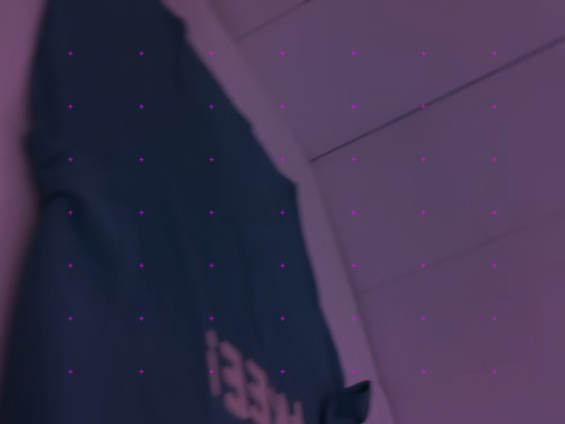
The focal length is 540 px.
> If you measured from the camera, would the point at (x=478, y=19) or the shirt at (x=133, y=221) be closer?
shirt at (x=133, y=221)
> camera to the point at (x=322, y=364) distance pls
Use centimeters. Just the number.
64
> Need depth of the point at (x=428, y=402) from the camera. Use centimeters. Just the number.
93
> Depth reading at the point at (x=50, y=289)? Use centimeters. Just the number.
24
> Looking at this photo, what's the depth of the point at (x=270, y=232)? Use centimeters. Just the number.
67
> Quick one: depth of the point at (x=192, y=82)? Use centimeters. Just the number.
63
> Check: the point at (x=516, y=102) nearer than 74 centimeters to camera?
No.
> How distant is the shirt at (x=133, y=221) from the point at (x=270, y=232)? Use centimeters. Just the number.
33
